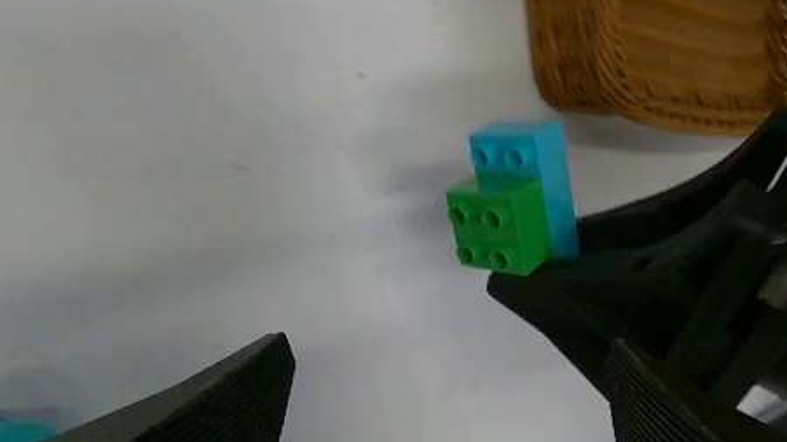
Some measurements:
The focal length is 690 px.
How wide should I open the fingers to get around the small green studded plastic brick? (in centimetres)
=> 3.5
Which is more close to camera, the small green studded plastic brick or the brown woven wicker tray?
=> small green studded plastic brick
